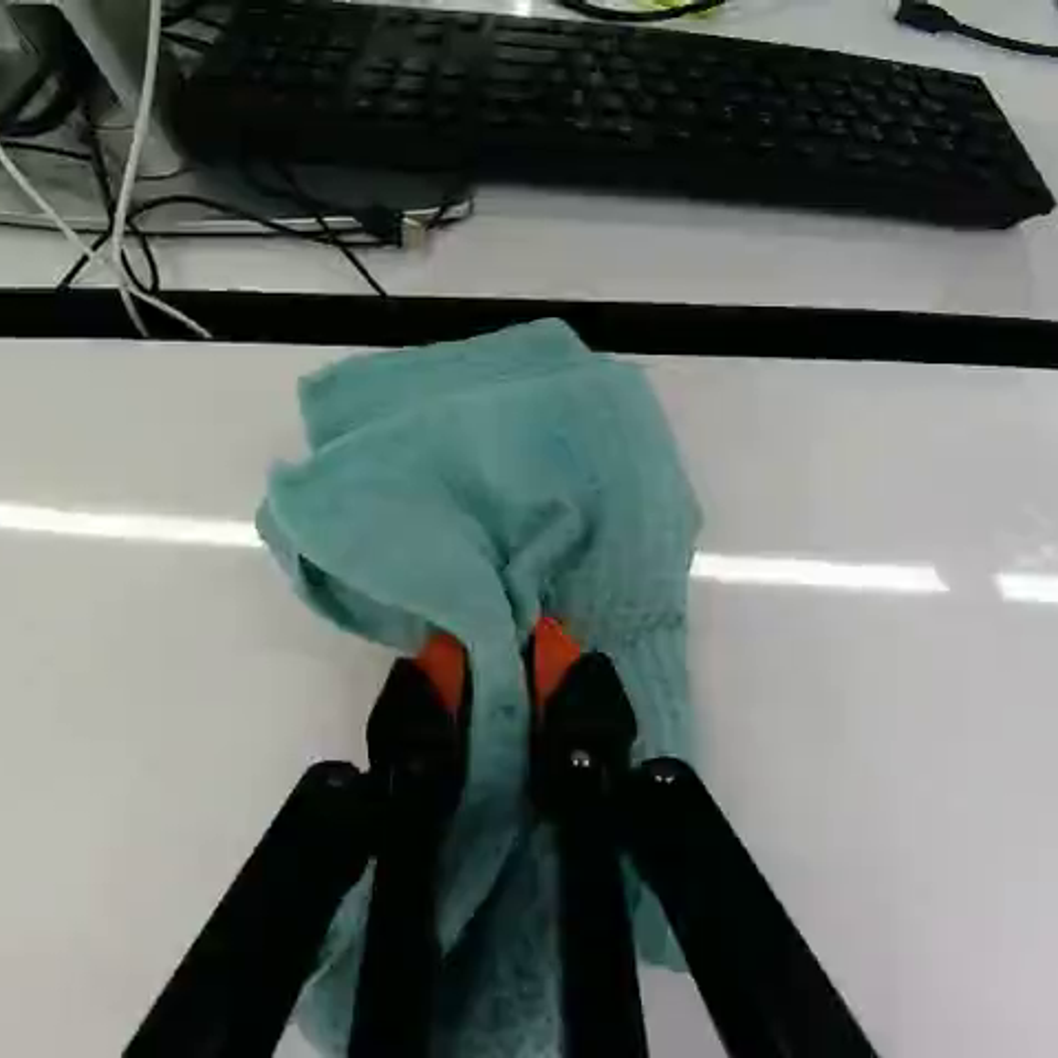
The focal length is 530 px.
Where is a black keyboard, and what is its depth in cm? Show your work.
Location: (609, 106)
Edge pixels: (188, 75), (1023, 146)
Size in pixels = sqrt((1023 - 188)^2 + (146 - 75)^2) = 838 px
Real size: about 43.5 cm
Depth = focal length * real size / size in pixels = 530 * 43.5 / 838 = 27.5 cm
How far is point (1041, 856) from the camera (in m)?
0.185
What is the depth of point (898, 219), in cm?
27.8
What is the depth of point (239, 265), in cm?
26.9
